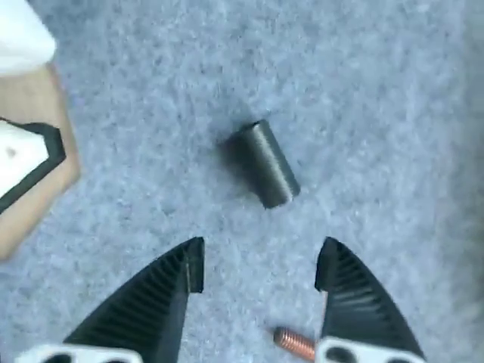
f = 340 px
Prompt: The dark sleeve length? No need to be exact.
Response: 37 millimeters

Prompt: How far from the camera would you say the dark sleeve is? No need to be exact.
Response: 146 millimeters

